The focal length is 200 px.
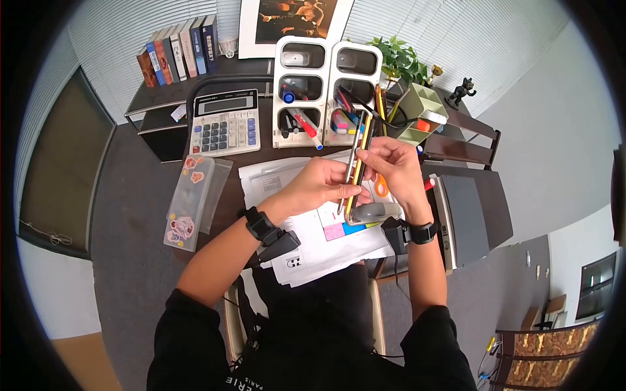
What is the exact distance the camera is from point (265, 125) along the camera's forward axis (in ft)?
1.43

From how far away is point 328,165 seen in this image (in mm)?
311

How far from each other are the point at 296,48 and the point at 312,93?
0.399 feet

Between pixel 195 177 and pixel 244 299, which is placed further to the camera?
pixel 244 299

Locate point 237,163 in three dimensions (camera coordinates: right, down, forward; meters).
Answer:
(-0.172, -0.067, 0.385)

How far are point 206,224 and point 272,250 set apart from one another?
0.14m

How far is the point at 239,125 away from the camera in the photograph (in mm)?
392

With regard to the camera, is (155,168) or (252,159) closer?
(252,159)

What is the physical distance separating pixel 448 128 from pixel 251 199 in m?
1.48

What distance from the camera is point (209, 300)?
25.7 cm

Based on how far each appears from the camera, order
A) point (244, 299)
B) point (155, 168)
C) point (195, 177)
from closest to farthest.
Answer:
point (195, 177), point (244, 299), point (155, 168)

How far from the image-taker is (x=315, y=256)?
357mm

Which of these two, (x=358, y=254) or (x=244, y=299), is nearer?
(x=358, y=254)

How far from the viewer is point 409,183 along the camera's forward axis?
0.903 ft

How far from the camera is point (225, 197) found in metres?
0.36

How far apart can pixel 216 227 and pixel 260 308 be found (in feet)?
0.91

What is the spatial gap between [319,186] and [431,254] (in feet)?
0.77

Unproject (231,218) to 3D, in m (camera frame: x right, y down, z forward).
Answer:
(-0.168, 0.042, 0.351)

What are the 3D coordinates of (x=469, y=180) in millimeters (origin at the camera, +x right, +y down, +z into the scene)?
(613, -63, 667)

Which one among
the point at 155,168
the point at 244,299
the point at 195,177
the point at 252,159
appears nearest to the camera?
the point at 195,177

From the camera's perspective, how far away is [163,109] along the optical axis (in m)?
0.73

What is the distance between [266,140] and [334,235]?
9.73 inches

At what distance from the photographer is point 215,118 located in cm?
38.6
